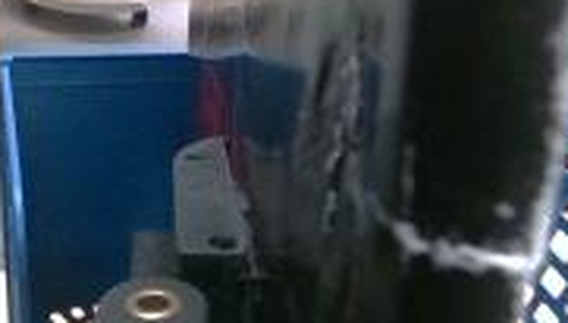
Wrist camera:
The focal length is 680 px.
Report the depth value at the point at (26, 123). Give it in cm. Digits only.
23.6
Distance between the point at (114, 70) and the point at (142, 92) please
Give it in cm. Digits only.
1.5
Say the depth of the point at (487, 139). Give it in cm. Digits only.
4.4
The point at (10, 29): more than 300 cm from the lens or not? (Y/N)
N
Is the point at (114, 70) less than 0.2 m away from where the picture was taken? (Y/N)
N
